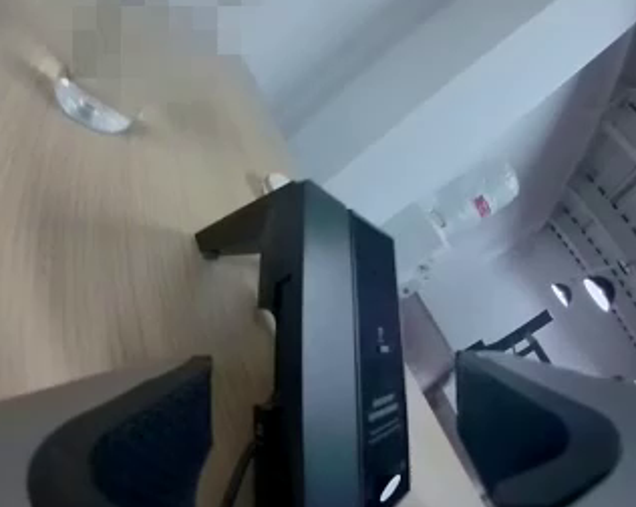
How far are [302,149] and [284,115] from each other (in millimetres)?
136

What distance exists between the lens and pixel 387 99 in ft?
2.669

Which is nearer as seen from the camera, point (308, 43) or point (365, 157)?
point (308, 43)

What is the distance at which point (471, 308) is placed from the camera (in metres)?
4.131

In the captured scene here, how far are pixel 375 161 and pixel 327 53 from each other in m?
0.356

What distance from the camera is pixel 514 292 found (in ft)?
12.942

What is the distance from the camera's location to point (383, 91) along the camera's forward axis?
0.821 m

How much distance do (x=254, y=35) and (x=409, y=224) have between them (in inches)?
46.02

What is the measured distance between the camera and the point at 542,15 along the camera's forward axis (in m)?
0.604

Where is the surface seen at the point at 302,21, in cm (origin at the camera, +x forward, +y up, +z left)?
(60.3, 55.5, 3.9)

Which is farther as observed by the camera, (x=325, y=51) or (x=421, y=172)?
(x=421, y=172)

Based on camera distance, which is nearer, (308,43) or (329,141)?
(308,43)

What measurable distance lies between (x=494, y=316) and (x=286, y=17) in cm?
457.7

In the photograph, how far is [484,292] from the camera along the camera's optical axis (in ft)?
13.394

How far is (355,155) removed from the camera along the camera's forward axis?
2.799 feet

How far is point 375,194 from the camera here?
1.073 m

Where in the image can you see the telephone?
(331, 365)

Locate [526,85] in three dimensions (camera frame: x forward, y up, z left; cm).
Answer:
(88.3, 60.4, -77.5)
